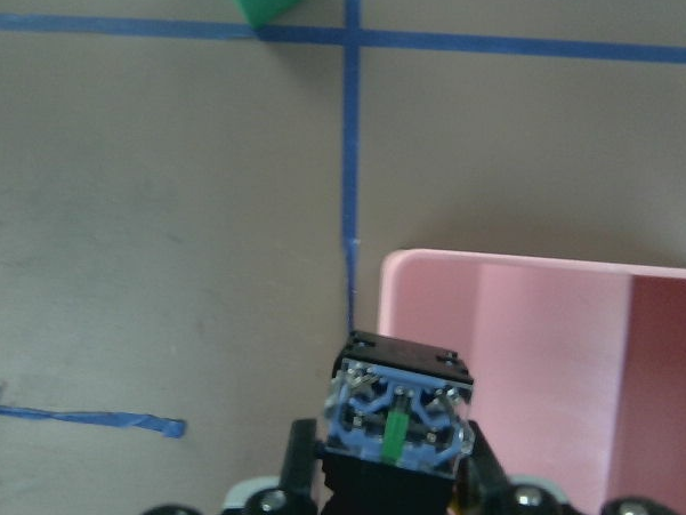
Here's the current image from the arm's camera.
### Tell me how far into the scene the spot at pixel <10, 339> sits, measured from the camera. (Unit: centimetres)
about 32.9 centimetres

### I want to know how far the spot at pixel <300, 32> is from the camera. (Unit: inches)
about 12.3 inches

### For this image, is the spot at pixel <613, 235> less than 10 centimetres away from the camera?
nope

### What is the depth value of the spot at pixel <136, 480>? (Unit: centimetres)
about 34.2 centimetres

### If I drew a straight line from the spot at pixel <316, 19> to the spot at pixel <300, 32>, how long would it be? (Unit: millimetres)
about 12 millimetres

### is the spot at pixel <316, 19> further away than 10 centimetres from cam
yep

